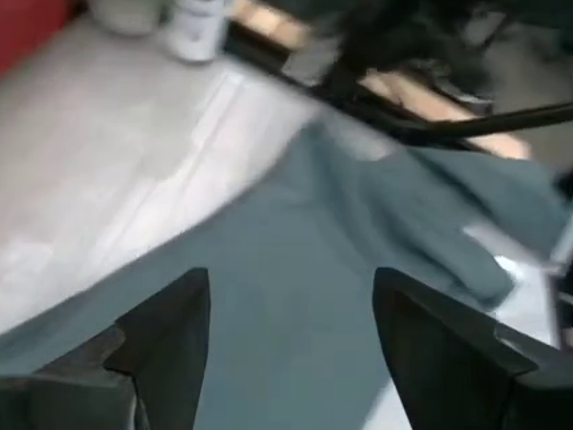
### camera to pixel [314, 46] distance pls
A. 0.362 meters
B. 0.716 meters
B. 0.716 meters

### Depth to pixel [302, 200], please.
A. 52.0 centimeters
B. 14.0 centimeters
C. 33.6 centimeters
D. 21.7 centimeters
A. 52.0 centimeters

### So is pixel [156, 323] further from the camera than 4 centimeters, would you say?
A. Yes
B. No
A. Yes

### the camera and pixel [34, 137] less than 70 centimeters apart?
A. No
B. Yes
B. Yes

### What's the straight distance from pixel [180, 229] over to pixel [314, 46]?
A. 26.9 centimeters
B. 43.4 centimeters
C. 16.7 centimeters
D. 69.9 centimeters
B. 43.4 centimeters

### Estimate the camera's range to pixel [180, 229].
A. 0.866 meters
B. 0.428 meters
B. 0.428 meters

